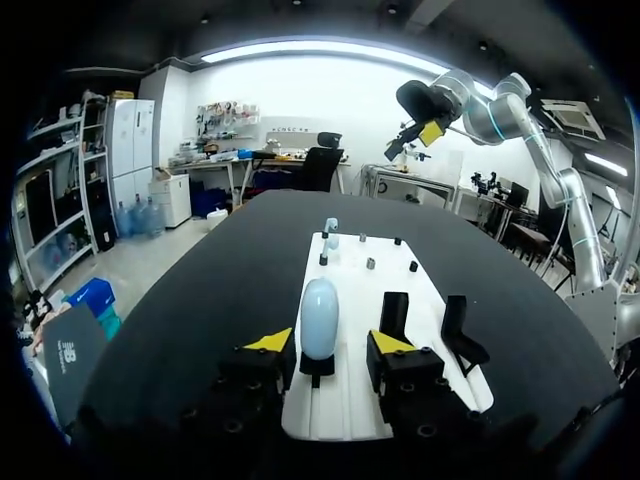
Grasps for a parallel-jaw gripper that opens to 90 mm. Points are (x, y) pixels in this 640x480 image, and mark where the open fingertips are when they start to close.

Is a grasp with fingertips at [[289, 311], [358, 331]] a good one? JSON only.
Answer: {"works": true}

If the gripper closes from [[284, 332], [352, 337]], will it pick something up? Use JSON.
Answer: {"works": true}

